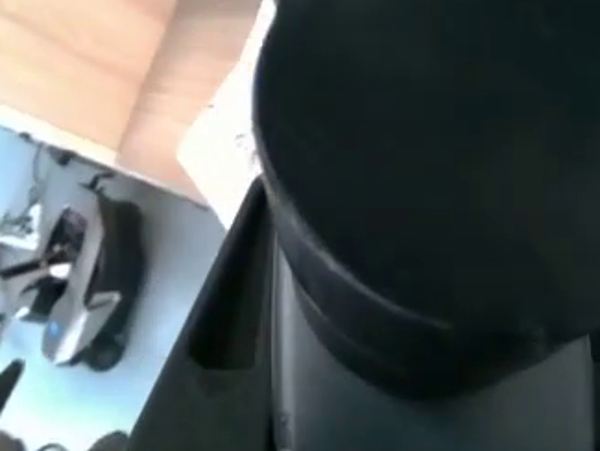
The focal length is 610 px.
Is the surface at (161, 281) at less than 3 m from the camera? Yes
Is the surface at (6, 193) at less than 7.6 m from the camera? Yes
Is the surface at (104, 56) at less than 2 m from the camera? Yes
Is the surface at (122, 248) at less than 1 m from the camera? No
Is the surface at (122, 359) at less than 0.9 m from the camera? No
Is the surface at (10, 159) at less than 1 m from the camera? No
In this picture, how far from the camera is the surface at (126, 128) in meters? Around 1.03 m
